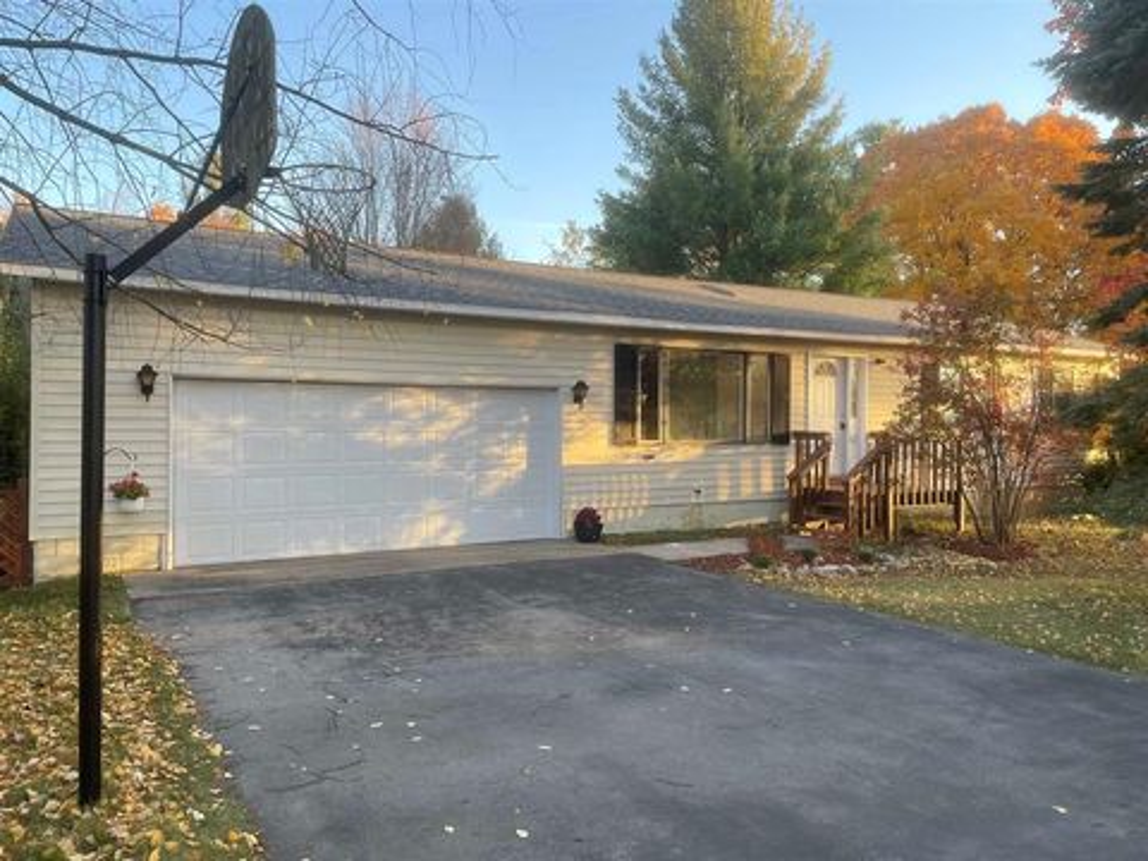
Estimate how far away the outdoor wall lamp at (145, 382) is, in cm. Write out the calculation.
Edge pixels: (152, 365), (144, 399)
True size ≈ 32.6 cm
Size in the image = √((152 − 144)² + (399 − 365)²) = 35 px
Focal length ≈ 990 px
Depth = focal length × true size / size in the image = 990 × 32.6 / 35 = 922.1 cm
